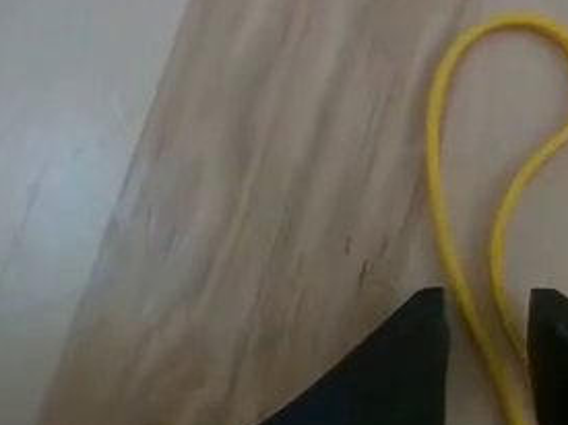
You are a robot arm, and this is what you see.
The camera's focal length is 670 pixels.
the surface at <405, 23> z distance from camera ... 112 mm
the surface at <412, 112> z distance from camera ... 111 mm
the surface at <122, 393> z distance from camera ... 110 mm
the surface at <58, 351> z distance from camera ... 111 mm
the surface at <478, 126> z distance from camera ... 110 mm
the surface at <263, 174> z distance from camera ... 111 mm
